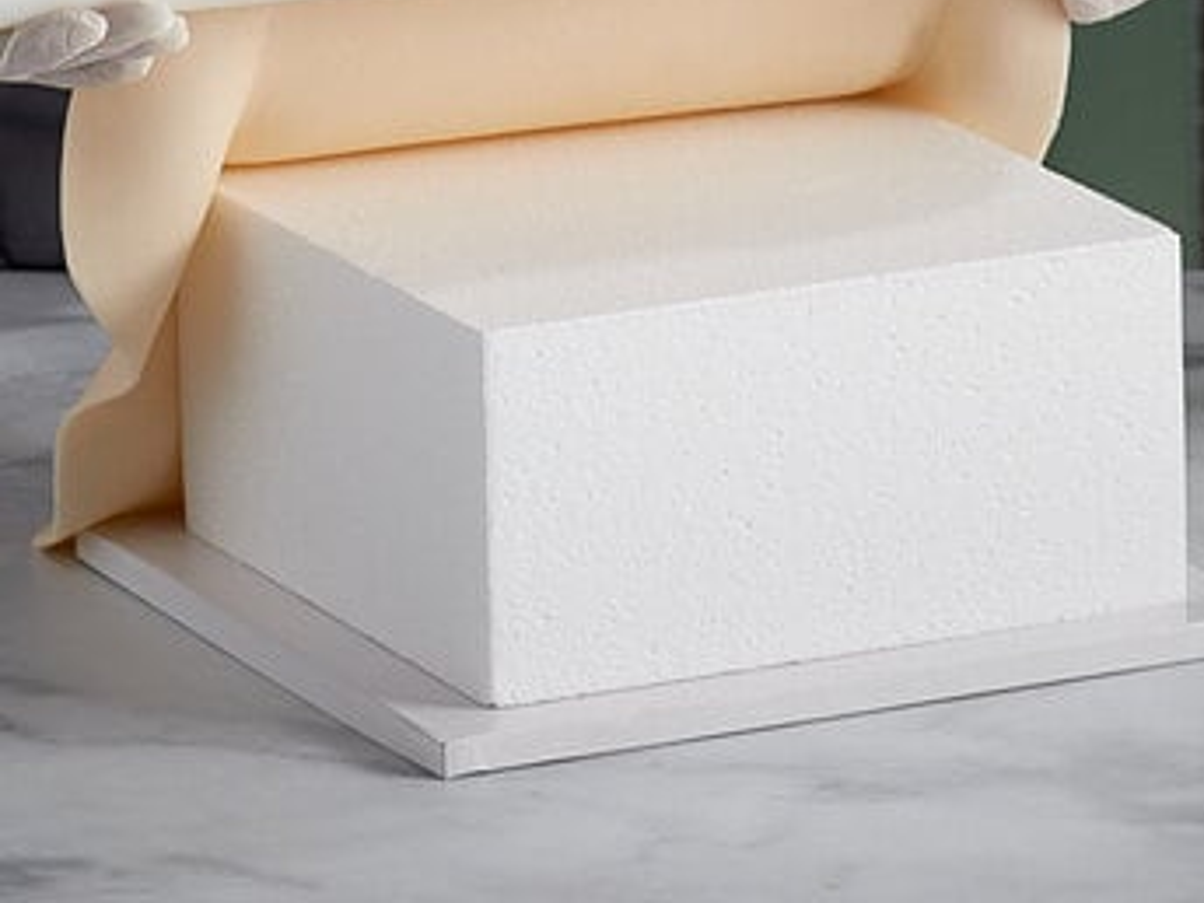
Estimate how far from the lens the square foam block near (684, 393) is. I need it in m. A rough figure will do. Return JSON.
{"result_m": 2.1}
